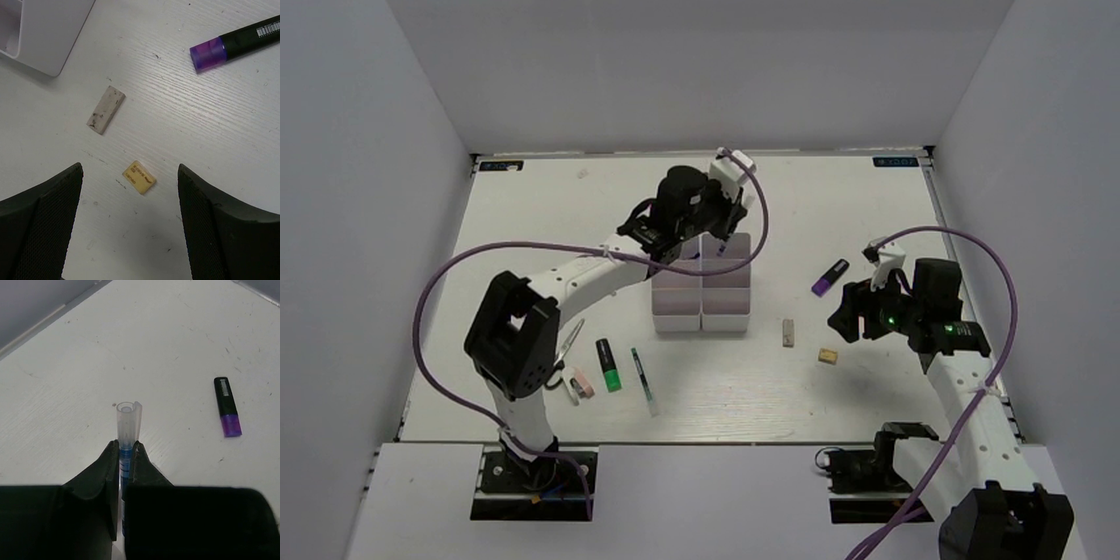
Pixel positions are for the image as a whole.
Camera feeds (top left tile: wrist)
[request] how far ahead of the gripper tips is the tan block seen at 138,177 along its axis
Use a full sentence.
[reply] Projected onto the approach axis, the distance from the fingertips to the tan block seen at 138,177 comes to 5.0 centimeters.
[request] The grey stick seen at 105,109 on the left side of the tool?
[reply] yep
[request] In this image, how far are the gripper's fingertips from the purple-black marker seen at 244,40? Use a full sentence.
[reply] The distance from the fingertips to the purple-black marker seen at 244,40 is 18.4 centimeters.
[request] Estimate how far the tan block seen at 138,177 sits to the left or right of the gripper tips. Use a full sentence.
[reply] The horizontal offset in the image from the tool tip to the tan block seen at 138,177 is 0.6 centimeters right.
